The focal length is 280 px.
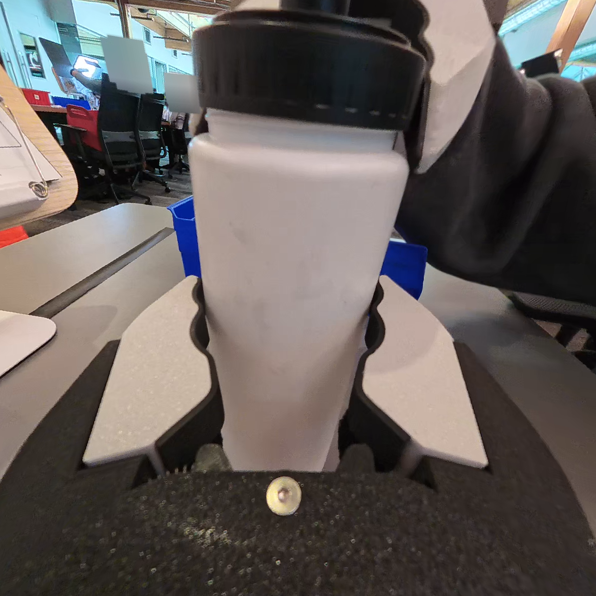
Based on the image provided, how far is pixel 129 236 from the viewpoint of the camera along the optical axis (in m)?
0.479

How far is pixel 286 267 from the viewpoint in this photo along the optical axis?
83mm

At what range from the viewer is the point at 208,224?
0.284ft

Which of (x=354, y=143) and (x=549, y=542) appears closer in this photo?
(x=549, y=542)

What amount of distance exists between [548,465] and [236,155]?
97mm

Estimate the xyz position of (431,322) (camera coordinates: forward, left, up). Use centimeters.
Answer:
(9.7, -4.4, -0.8)

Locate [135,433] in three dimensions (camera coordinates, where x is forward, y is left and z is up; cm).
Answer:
(6.1, 3.6, -3.0)

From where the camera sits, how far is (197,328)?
3.76 inches

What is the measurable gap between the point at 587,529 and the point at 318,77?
0.099 meters

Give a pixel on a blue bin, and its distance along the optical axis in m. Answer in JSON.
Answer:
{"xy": [403, 268], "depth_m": 0.315}

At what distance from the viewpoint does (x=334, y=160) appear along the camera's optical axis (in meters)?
0.070

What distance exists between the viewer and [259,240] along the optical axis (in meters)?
0.080

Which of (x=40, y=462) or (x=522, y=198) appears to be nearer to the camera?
(x=40, y=462)

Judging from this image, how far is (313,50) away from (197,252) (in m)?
0.295

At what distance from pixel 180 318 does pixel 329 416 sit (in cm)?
7.8

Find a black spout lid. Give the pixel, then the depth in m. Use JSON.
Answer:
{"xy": [309, 71], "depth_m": 0.061}

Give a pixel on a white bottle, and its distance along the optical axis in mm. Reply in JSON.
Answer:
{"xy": [294, 253], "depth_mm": 81}

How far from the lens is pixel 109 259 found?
39.6cm

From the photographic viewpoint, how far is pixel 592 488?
20.5 cm

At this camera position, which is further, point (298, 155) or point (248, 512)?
point (298, 155)
